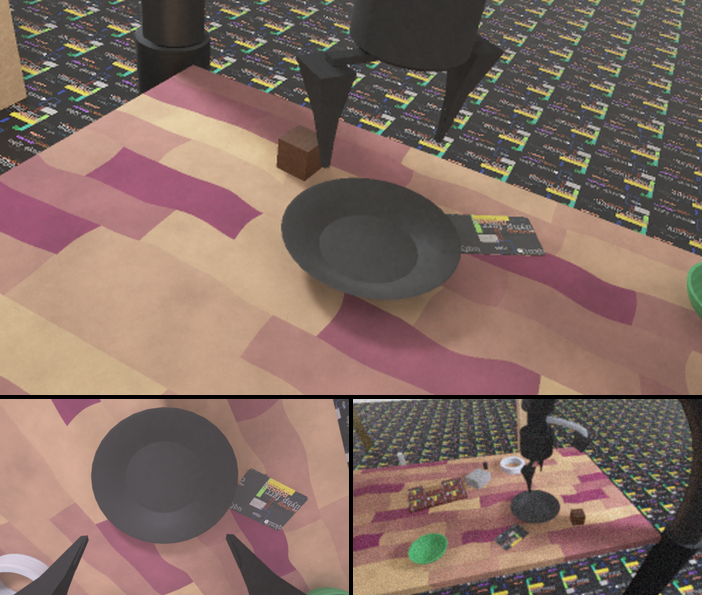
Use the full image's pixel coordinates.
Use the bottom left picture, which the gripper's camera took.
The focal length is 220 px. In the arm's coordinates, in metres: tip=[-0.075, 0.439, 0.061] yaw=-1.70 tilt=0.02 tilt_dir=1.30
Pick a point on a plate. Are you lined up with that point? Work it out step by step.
Plate: at (164, 475)
Spot straight below the gripper: (158, 482)
Gap right in the image: about 0.007 m
Gap up in the image: about 0.008 m
Image right, in the arm's axes = (cos(yaw), sin(yaw)) = (cos(-1.70), sin(-1.70)) = (-0.129, -0.992)
Image up, in the arm's axes = (-sin(yaw), cos(yaw)) = (0.992, -0.129)
Move = gap right * image right + gap up * image up = 0.007 * (-0.129, -0.992) + 0.008 * (0.992, -0.129) = (0.007, -0.008) m
Target = tip + move = (-0.075, 0.439) + (0.007, -0.008) = (-0.068, 0.431) m
Distance to move = sqrt(0.007^2 + (-0.008)^2) = 0.011 m
Lined up (within 0.02 m)? 0.011 < 0.02, so yes
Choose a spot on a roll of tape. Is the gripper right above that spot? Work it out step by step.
Roll of tape: at (8, 565)
Spot straight below the gripper: (158, 482)
Gap right in the image: about -0.197 m
Gap up in the image: about -0.110 m
Image right, in the arm's axes = (cos(yaw), sin(yaw)) = (cos(-1.70), sin(-1.70)) = (-0.129, -0.992)
Image up, in the arm's axes = (-sin(yaw), cos(yaw)) = (0.992, -0.129)
Move = gap right * image right + gap up * image up = -0.197 * (-0.129, -0.992) + (-0.110) * (0.992, -0.129) = (-0.084, 0.210) m
Target = tip + move = (-0.075, 0.439) + (-0.084, 0.210) = (-0.159, 0.649) m
Distance to move = sqrt((-0.084)^2 + 0.210^2) = 0.226 m
Lined up (within 0.02 m)? 0.226 >= 0.02, so no
